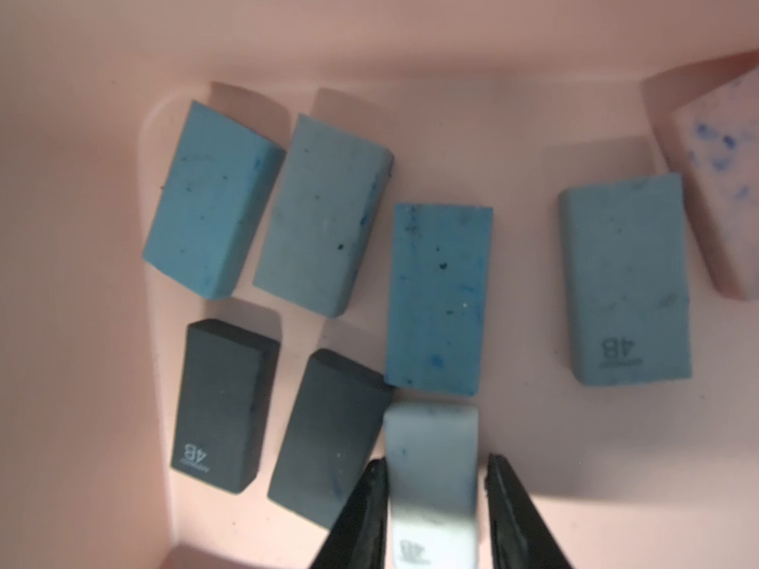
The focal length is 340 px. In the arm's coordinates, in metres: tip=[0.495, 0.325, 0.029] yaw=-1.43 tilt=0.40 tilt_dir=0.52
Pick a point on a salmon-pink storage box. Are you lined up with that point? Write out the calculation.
Salmon-pink storage box: at (619, 462)
Where the gripper would land: (429, 471)
Offset right in the image ≈ 0.053 m
Offset up in the image ≈ 0.002 m
Image right, in the arm's axes = (cos(yaw), sin(yaw)) = (cos(-1.43), sin(-1.43)) = (0.140, -0.990)
Image up, in the arm's axes = (-sin(yaw), cos(yaw)) = (0.990, 0.140)
Move = offset right * image right + offset up * image up = 0.053 * (0.140, -0.990) + 0.002 * (0.990, 0.140) = (0.009, -0.052) m
New position = tip + move = (0.495, 0.325) + (0.009, -0.052) = (0.504, 0.273) m
Distance to move = sqrt(0.009^2 + (-0.052)^2) = 0.053 m
Lined up (within 0.02 m)? 0.053 >= 0.02, so no
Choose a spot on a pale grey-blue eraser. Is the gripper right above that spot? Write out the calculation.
Pale grey-blue eraser: at (432, 436)
Where the gripper would land: (429, 471)
Offset right in the image ≈ 0.002 m
Offset up in the image ≈ 0.012 m
Image right, in the arm's axes = (cos(yaw), sin(yaw)) = (cos(-1.43), sin(-1.43)) = (0.140, -0.990)
Image up, in the arm's axes = (-sin(yaw), cos(yaw)) = (0.990, 0.140)
Move = offset right * image right + offset up * image up = 0.002 * (0.140, -0.990) + 0.012 * (0.990, 0.140) = (0.012, 0.000) m
New position = tip + move = (0.495, 0.325) + (0.012, 0.000) = (0.507, 0.325) m
Distance to move = sqrt(0.012^2 + 0.000^2) = 0.012 m
Lined up (within 0.02 m)? 0.012 < 0.02, so yes
